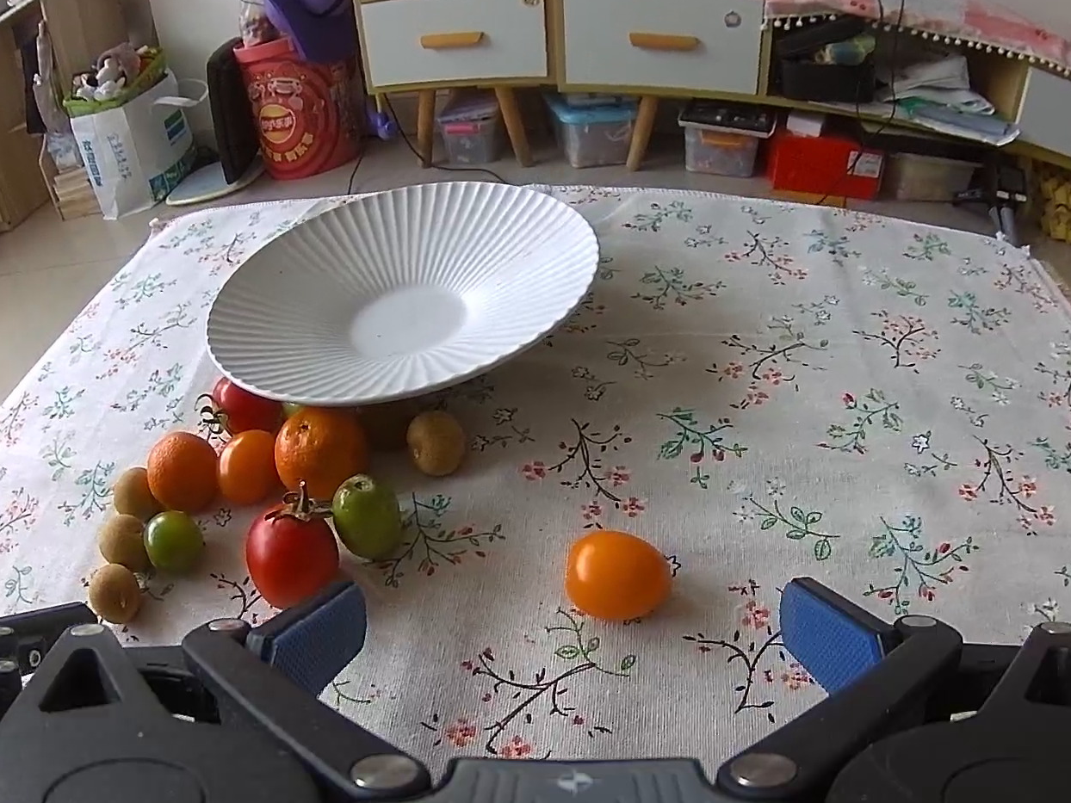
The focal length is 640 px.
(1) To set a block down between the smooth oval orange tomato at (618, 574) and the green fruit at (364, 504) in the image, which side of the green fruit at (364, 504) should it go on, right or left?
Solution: Right.
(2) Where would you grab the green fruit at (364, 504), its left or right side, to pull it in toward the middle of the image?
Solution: Right.
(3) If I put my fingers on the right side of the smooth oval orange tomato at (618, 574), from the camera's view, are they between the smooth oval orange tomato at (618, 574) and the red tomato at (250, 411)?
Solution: No.
